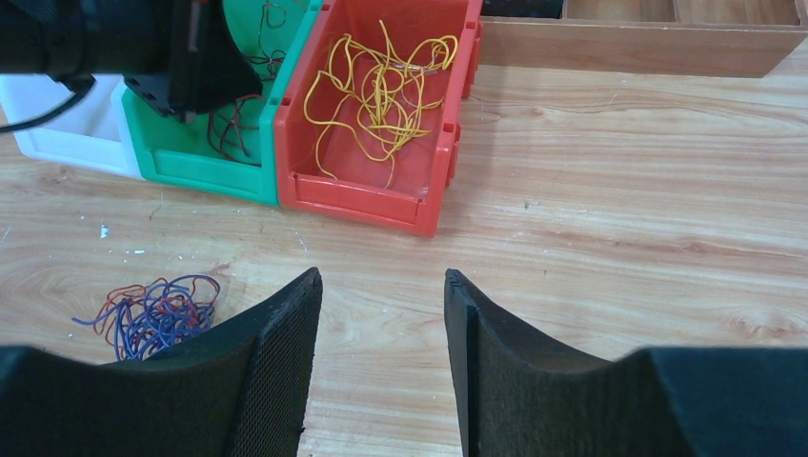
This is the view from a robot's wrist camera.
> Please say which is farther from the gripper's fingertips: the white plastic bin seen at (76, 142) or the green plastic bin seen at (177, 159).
the white plastic bin
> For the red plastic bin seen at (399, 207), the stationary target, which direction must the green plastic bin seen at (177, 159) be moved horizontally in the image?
right
